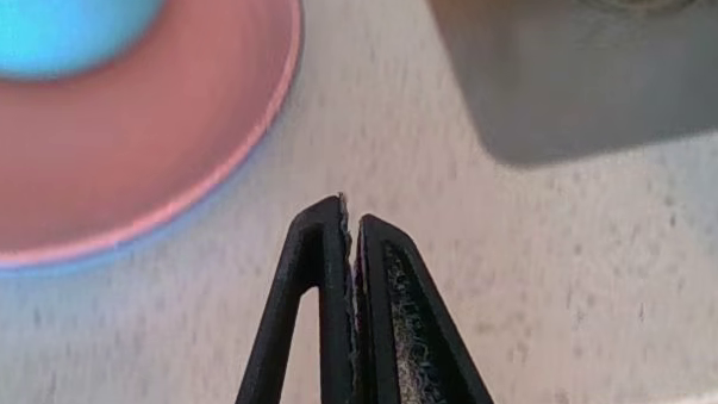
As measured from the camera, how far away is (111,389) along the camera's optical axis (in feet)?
0.846

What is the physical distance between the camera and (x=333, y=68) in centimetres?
31.1

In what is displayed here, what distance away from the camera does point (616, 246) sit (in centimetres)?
28.1

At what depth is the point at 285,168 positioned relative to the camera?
0.947 feet

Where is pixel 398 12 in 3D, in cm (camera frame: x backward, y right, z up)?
(-32.5, 1.5, 7.6)

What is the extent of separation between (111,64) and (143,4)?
0.028 meters

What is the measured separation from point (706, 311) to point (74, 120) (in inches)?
9.33

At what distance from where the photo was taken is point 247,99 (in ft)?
0.908

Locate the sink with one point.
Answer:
[695, 60]

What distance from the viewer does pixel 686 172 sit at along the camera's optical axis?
29.5cm

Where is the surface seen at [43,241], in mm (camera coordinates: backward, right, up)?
(-261, -111, -14)

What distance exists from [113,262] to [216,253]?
3.9 centimetres

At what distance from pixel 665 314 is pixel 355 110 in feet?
0.428

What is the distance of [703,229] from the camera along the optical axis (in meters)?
0.286

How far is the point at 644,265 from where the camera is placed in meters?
0.279
